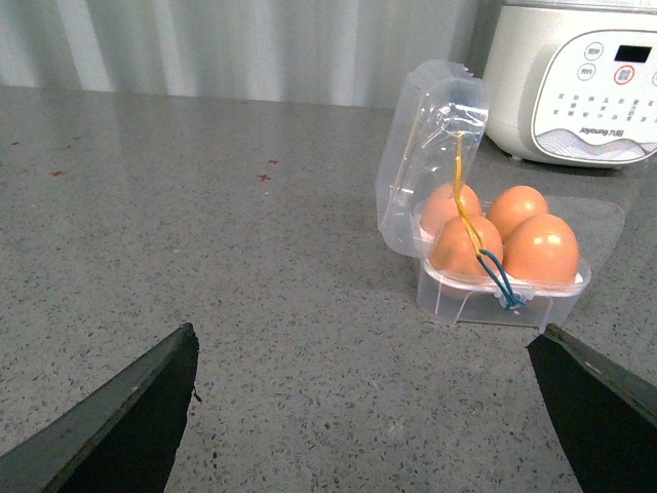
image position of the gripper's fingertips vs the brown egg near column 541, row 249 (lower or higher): lower
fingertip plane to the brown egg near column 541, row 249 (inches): 4.8
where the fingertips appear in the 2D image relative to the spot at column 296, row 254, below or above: below
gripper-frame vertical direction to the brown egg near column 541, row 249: down
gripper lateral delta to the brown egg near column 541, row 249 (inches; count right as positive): 4.4
